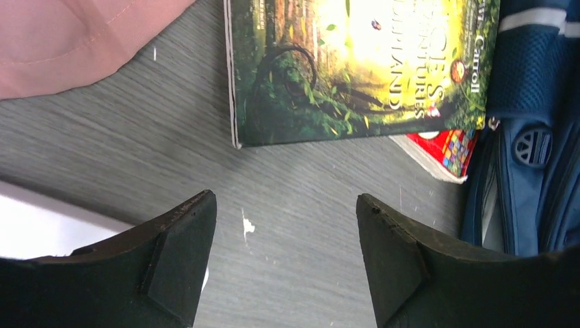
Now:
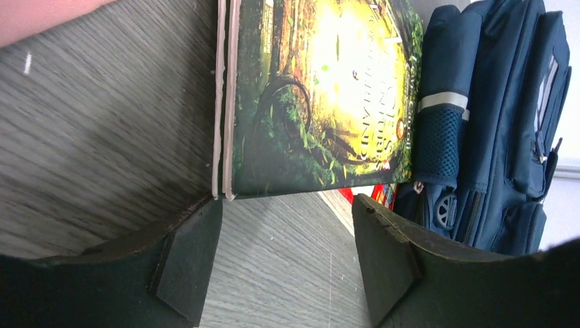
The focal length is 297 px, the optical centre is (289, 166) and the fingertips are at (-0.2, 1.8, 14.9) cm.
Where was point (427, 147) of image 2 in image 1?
[502, 78]
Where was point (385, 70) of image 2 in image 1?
[426, 9]
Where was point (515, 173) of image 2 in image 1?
out of view
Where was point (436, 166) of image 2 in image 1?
[513, 98]
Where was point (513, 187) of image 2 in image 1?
out of view
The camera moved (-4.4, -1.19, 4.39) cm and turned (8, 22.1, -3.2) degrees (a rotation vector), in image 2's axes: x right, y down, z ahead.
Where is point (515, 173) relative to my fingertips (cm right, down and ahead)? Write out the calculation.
Same point in image 1: out of view, so can't triangulate
Depth ≈ 26.5 cm
Right of the camera ≈ 20.4 cm
Down from the camera ≈ 0.7 cm
Offset = (right, down, depth) − fingertips = (20.4, 0.7, 26.5) − (-0.2, 1.8, 14.9) = (20.6, -1.1, 11.6) cm
Between the fingers? no
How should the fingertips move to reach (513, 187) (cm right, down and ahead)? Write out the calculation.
Same point in image 1: out of view, so can't triangulate
Depth ≈ 27.2 cm
Right of the camera ≈ 20.9 cm
Down from the camera ≈ 2.0 cm
Offset = (right, down, depth) − fingertips = (20.9, 2.0, 27.2) − (-0.2, 1.8, 14.9) = (21.1, 0.2, 12.3) cm
Between the fingers? no
